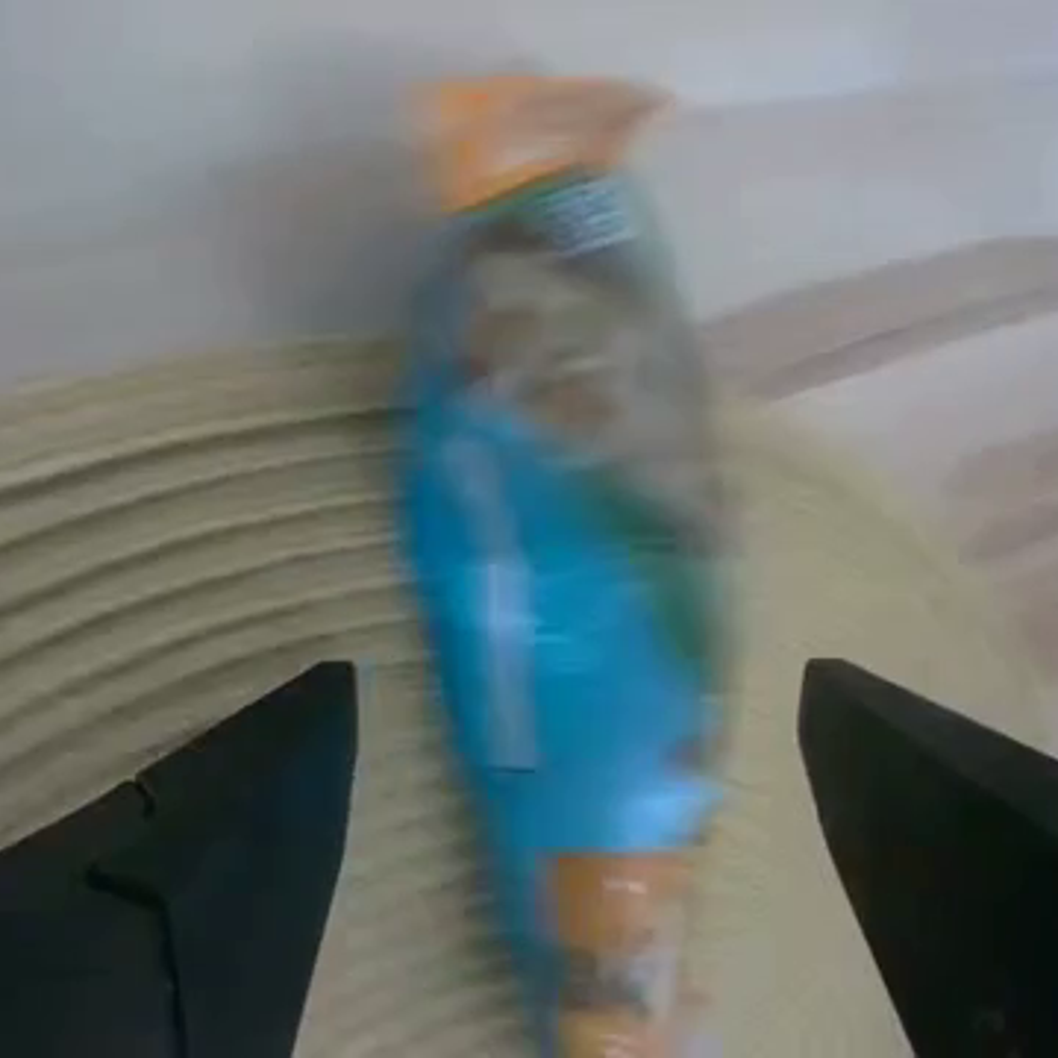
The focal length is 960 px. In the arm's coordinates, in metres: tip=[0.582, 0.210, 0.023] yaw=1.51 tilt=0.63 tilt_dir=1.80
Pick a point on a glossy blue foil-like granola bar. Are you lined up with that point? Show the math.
Glossy blue foil-like granola bar: at (553, 601)
Going straight down, the gripper lands at: (541, 676)
Offset right in the image ≈ 0.001 m
Offset up in the image ≈ 0.009 m
Image right, in the arm's axes = (cos(yaw), sin(yaw)) = (cos(1.51), sin(1.51)) = (0.061, 0.998)
Image up, in the arm's axes = (-sin(yaw), cos(yaw)) = (-0.998, 0.061)
Move = offset right · image right + offset up · image up = 0.001 · (0.061, 0.998) + 0.009 · (-0.998, 0.061) = (-0.009, 0.002) m
Target = tip + move = (0.582, 0.210) + (-0.009, 0.002) = (0.573, 0.212) m
Distance to move = √((-0.009)² + 0.002²) = 0.009 m
Lined up (within 0.02 m)? 0.009 < 0.02, so yes
